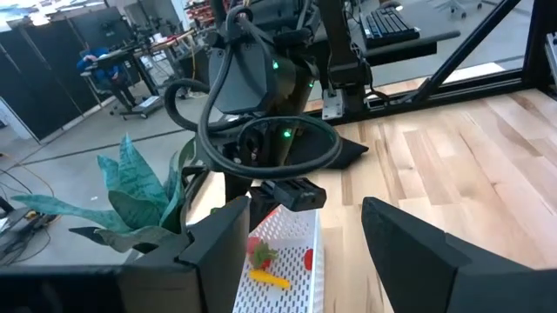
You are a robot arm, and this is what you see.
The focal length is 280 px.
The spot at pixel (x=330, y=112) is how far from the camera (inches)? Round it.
35 inches.
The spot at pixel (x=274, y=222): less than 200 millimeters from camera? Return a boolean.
False
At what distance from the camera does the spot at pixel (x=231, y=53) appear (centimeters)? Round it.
23 centimeters.
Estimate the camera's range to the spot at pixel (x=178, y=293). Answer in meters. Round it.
0.05 meters.
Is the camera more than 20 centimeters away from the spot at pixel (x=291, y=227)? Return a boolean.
True
